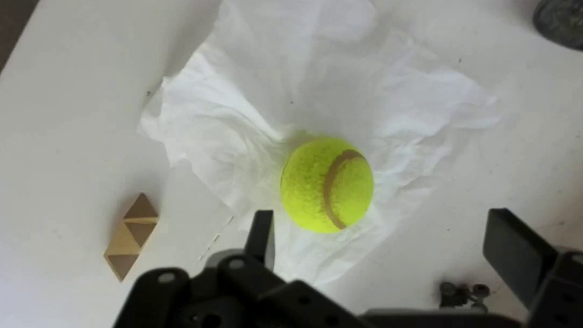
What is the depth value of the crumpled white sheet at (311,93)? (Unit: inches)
~10.8 in

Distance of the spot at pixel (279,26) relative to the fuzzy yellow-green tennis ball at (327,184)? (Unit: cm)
~11.0 cm

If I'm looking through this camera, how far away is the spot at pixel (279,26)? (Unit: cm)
~26.2 cm

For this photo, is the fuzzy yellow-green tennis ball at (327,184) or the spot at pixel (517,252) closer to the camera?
the spot at pixel (517,252)

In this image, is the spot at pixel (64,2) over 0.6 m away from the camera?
no

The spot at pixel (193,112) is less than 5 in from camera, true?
no

